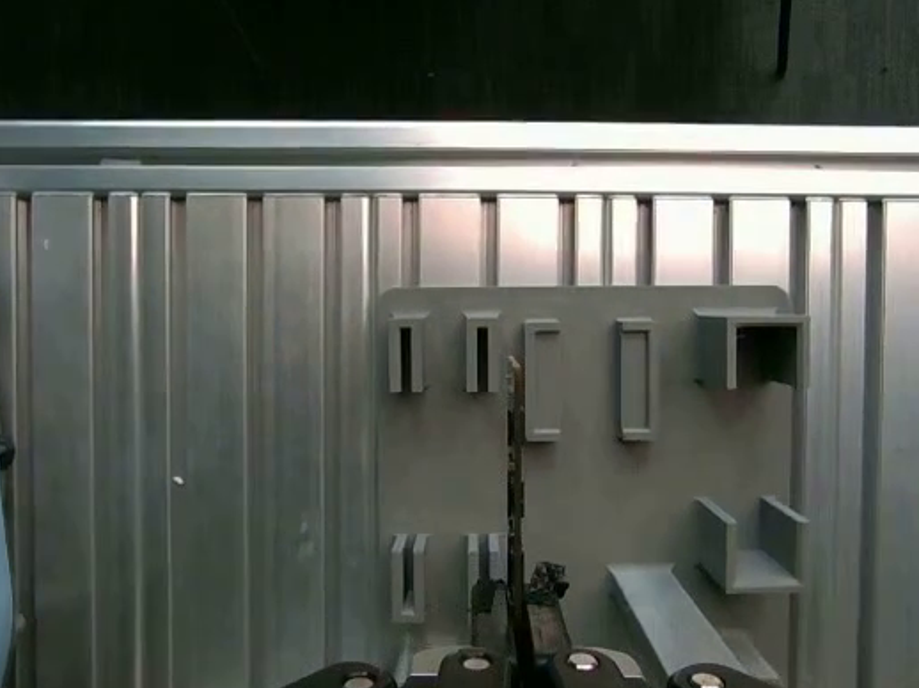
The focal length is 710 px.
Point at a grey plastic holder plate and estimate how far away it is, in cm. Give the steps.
Location: (630, 440)
Opposite edges: (378, 480), (788, 480)
Span in the image = 788 - 378 = 410 px
Real span ≈ 20.6 cm
Distance = focal length × real span / span in the image = 710 × 20.6 / 410 = 35.7 cm
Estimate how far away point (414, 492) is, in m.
0.353
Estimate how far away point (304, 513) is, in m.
0.358
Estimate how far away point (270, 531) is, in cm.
35.9
